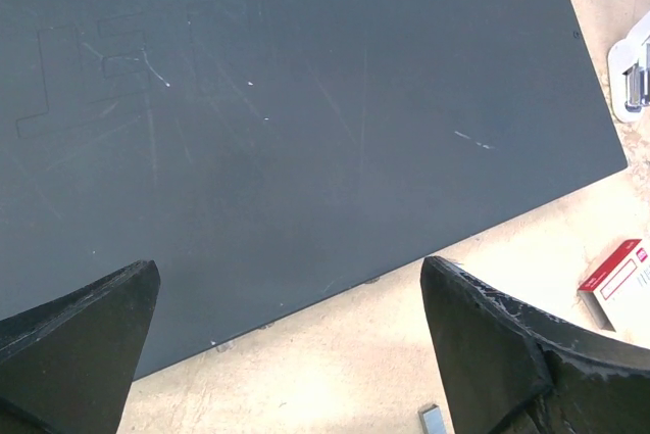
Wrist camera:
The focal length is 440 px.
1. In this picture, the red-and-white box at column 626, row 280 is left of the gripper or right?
right
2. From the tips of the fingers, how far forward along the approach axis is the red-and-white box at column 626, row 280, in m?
0.093
